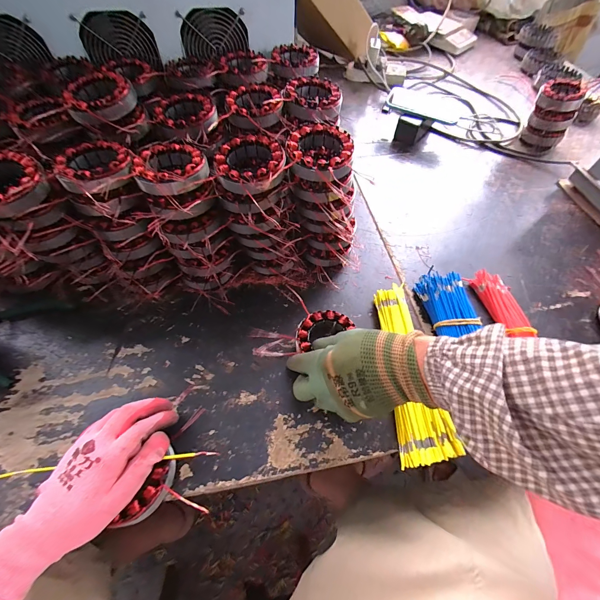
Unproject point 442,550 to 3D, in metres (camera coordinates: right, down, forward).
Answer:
(0.166, 0.291, 0.345)

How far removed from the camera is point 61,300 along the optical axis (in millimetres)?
436

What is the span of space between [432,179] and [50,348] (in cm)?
76.4

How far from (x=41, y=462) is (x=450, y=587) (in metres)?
0.479

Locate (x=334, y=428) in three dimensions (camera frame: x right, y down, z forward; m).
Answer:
(0.044, 0.160, 0.372)

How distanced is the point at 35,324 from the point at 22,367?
0.233ft

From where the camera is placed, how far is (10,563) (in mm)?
238

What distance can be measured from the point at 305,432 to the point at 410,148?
0.680 meters

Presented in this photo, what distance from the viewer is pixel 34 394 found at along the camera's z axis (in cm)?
38.8

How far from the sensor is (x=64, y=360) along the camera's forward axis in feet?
1.359

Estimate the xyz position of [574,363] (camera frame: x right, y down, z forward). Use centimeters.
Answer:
(17.1, 4.0, 18.5)

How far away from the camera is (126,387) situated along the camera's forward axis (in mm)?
393

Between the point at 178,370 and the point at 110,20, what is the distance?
0.576m

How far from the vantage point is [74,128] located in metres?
0.418

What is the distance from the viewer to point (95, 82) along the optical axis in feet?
1.343

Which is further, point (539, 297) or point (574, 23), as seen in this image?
point (574, 23)

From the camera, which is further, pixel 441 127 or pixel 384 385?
pixel 441 127

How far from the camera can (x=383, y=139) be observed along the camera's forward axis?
0.741 m

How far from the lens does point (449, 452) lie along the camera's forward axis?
0.349 m

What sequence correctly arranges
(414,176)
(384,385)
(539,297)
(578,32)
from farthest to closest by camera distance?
(578,32), (414,176), (539,297), (384,385)

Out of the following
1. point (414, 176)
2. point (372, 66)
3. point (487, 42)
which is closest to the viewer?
point (414, 176)

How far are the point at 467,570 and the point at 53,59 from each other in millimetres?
935

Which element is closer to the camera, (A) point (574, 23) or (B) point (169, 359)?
(B) point (169, 359)
